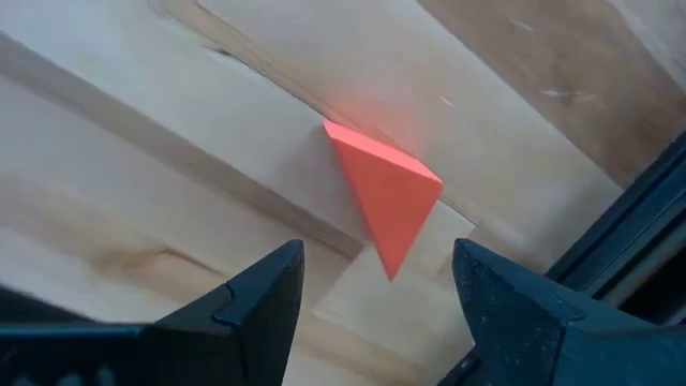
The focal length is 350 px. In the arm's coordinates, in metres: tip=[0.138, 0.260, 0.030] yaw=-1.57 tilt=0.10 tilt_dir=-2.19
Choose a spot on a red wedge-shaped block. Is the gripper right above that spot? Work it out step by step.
Red wedge-shaped block: pixel (397, 186)
Spot straight below the gripper: (377, 234)
Gap right in the image ≈ 0.006 m
Gap up in the image ≈ 0.018 m
Image right, in the arm's axes = (cos(yaw), sin(yaw)) = (cos(-1.57), sin(-1.57)) = (0.001, -1.000)
Image up, in the arm's axes = (-sin(yaw), cos(yaw)) = (1.000, 0.001)
Move = gap right * image right + gap up * image up = 0.006 * (0.001, -1.000) + 0.018 * (1.000, 0.001) = (0.018, -0.006) m
Target = tip + move = (0.138, 0.260) + (0.018, -0.006) = (0.156, 0.254) m
Length of the move = sqrt(0.018^2 + (-0.006)^2) = 0.019 m
Lined up (within 0.02 m)? 0.019 < 0.02, so yes
